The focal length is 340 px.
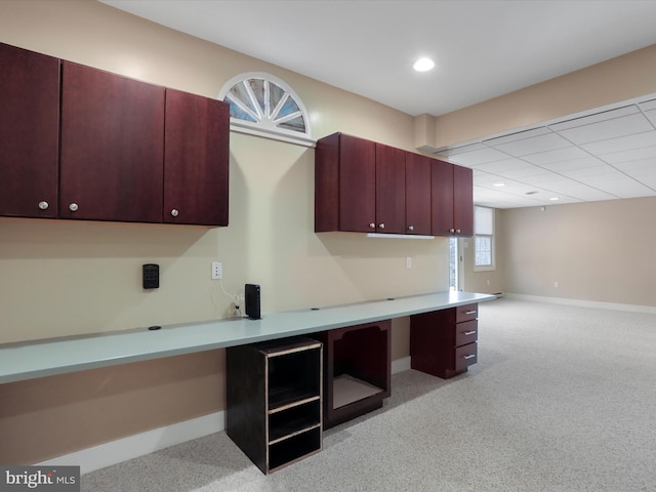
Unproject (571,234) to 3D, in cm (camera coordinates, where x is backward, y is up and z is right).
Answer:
(-827, 28, 584)

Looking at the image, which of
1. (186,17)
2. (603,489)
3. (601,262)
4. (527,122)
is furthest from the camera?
(601,262)

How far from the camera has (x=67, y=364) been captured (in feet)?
4.91

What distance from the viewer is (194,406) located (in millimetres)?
2424

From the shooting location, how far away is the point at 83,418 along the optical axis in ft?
6.73

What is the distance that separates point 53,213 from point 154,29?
1.41 meters

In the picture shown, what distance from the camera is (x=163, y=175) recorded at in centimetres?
202

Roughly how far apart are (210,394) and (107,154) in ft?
5.66

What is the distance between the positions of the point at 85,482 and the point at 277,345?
4.22 ft

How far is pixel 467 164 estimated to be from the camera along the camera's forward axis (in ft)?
15.8

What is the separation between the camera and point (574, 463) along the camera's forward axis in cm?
212

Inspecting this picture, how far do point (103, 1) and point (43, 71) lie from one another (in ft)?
2.44

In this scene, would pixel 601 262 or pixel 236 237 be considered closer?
pixel 236 237

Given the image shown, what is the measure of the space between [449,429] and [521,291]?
26.0ft

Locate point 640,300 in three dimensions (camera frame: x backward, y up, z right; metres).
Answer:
(-7.38, -1.18, 6.69)

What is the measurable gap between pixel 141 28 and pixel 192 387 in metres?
2.44

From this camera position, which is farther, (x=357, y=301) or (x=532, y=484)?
(x=357, y=301)

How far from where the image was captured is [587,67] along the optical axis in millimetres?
2832

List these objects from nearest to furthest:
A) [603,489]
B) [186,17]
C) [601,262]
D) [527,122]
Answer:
[603,489] < [186,17] < [527,122] < [601,262]

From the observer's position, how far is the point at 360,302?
3354 mm

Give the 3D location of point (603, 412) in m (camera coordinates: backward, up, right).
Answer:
(-2.83, -1.37, 2.26)

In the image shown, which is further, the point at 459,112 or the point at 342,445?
the point at 459,112

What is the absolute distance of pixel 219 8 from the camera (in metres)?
2.16
